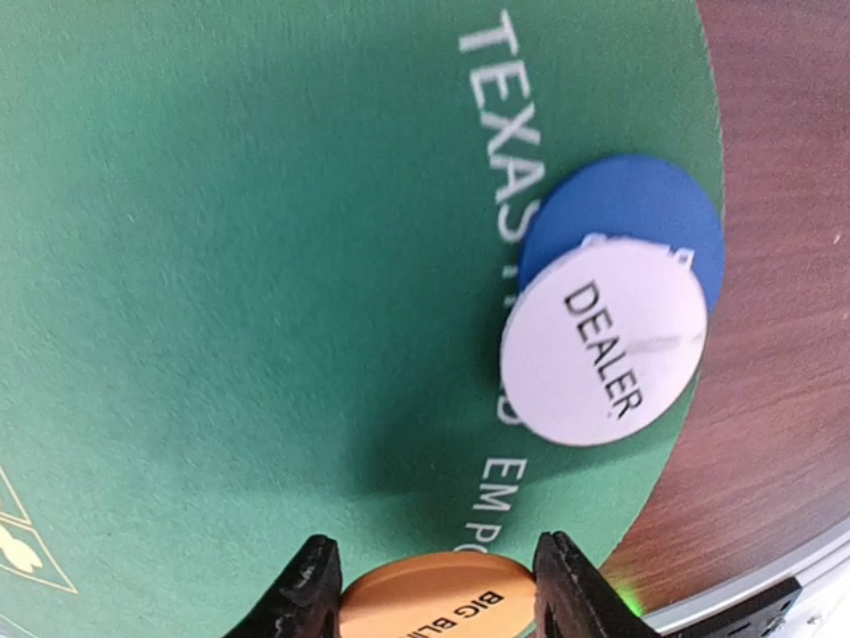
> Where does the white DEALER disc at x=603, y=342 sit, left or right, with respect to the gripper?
right
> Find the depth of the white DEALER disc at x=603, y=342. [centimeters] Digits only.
9
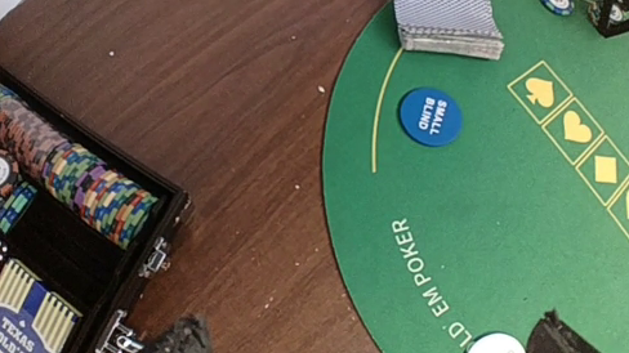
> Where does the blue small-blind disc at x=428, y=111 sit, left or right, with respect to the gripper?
right
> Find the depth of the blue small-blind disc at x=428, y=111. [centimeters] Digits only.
33
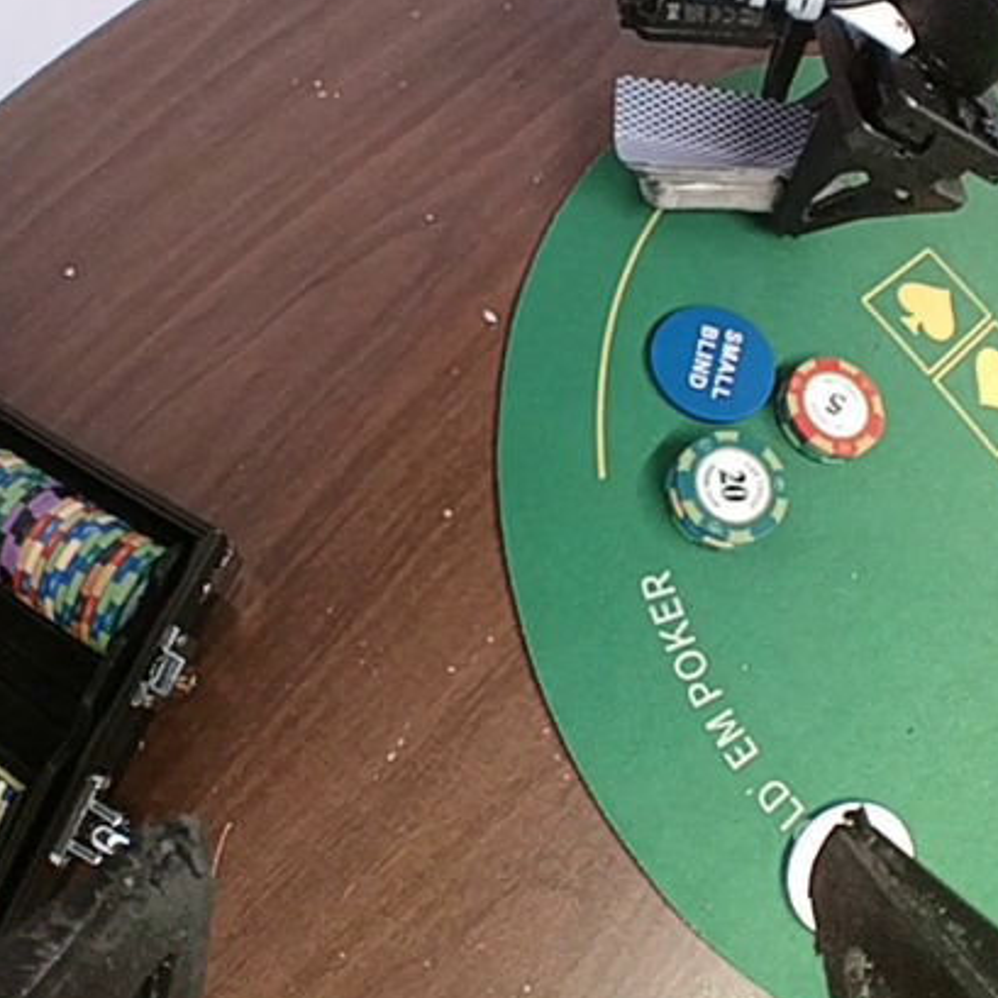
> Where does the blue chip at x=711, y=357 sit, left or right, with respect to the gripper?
right
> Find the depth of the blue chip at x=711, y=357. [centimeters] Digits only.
30
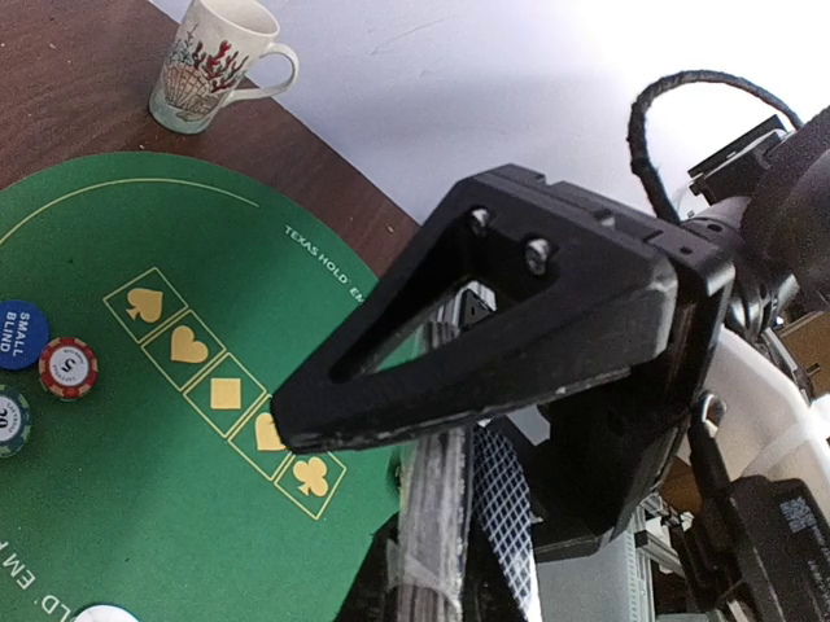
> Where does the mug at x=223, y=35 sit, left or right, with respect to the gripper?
left
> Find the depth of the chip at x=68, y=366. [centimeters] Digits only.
20
